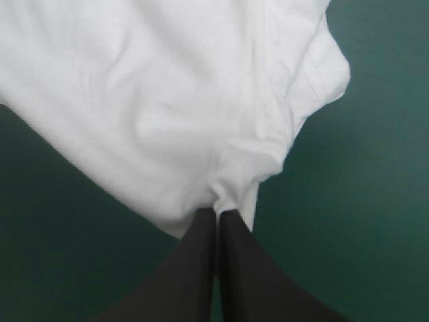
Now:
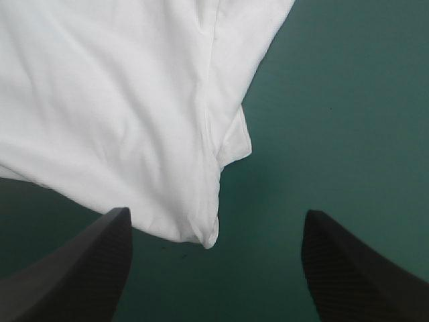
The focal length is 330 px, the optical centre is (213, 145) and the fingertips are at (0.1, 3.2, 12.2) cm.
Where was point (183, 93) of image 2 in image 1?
out of view
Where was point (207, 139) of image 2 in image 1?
[265, 58]
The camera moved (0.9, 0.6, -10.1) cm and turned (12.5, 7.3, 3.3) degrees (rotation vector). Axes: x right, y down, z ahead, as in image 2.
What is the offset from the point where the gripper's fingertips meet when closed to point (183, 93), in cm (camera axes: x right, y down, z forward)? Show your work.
Match in image 1: out of view, so can't triangulate
Depth: about 27.5 cm
Right of the camera = (x - centre x) * depth / focal length = (183 - 213) * 27.5 / 330 = -2.5 cm
Down from the camera = (y - centre y) * depth / focal length = (93 - 145) * 27.5 / 330 = -4.3 cm
Offset = (right, down, depth) - fingertips = (-2.5, -4.3, 27.5) - (0.1, 3.2, 12.2) = (-2.6, -7.5, 15.3) cm
Would closing now pinch that exact spot? no
